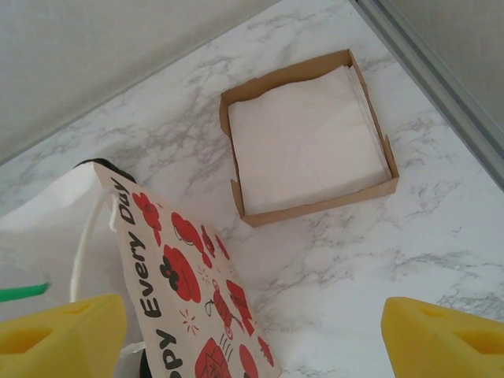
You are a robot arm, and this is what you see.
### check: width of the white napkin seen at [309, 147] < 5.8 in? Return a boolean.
false

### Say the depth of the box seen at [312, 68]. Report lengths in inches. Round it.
18 in

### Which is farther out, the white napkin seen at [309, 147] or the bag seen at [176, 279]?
the white napkin

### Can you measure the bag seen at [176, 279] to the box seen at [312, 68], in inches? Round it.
14 in

